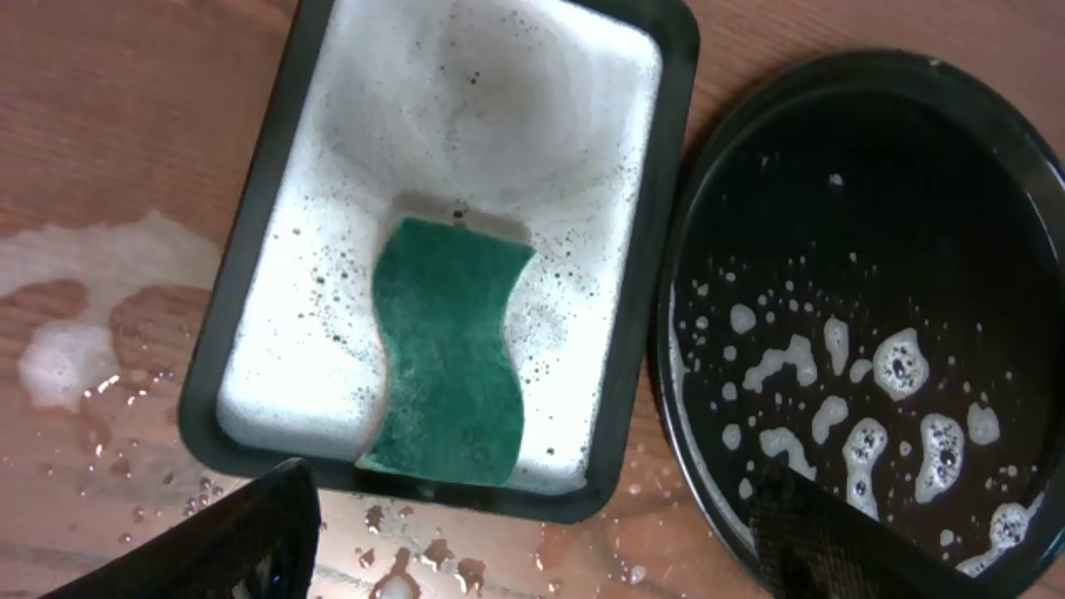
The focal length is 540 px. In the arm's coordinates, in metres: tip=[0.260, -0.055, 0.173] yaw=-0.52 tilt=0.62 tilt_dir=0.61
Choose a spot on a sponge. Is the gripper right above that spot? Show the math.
Sponge: pixel (445, 360)
Going straight down, the gripper lands at: (434, 407)
Gap right in the image ≈ 0.004 m
Gap up in the image ≈ 0.021 m
Image right, in the arm's axes = (cos(yaw), sin(yaw)) = (cos(-0.52), sin(-0.52)) = (0.868, -0.497)
Image up, in the arm's axes = (-sin(yaw), cos(yaw)) = (0.497, 0.868)
Move = gap right × image right + gap up × image up = 0.004 × (0.868, -0.497) + 0.021 × (0.497, 0.868) = (0.014, 0.016) m
Goal = tip + move = (0.260, -0.055) + (0.014, 0.016) = (0.274, -0.039) m
Length of the move = √(0.014² + 0.016²) = 0.021 m
Lined up (within 0.02 m)? 0.021 ≥ 0.02, so no
